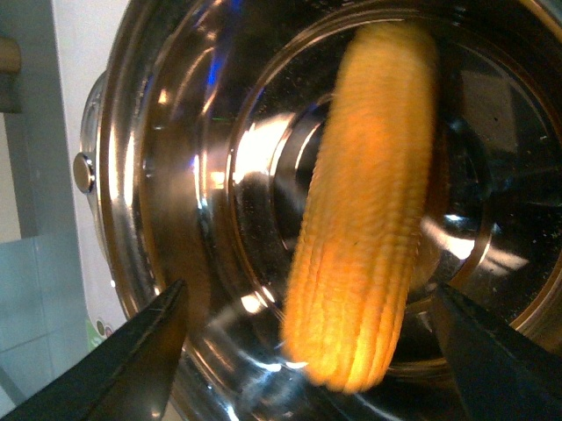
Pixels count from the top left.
1. How far apart are the spot at (341, 227) and the shiny bowl at pixel (176, 175) in real space, point to point?
12 cm
2. How far from the camera would you say the shiny bowl at pixel (176, 175) is?
22 cm
3. Give the depth of the spot at (457, 112) relative to the camera.
16 cm
4. Which has the larger depth value, the spot at (221, 386) or the corn at pixel (369, 211)?
the spot at (221, 386)
5. What's the 3D distance the spot at (515, 208) to the corn at pixel (369, 211)?
7 cm
6. How far is the spot at (341, 227) from me, looking through this camera?
14 cm
7. the depth at the spot at (340, 183)?
14 cm
8. Depth reading at the spot at (515, 208)?
15 cm
